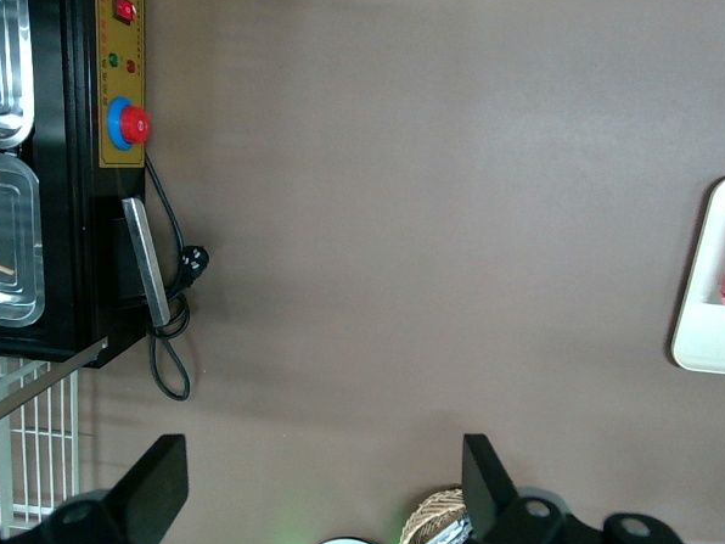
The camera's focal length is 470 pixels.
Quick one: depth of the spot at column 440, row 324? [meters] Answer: 0.62 meters
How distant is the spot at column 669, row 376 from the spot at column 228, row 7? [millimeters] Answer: 729 millimeters
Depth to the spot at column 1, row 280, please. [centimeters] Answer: 50 centimeters
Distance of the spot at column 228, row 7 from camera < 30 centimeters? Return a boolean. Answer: False
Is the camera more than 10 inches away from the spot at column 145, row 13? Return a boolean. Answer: True
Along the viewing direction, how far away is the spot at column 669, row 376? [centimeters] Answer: 62 centimeters
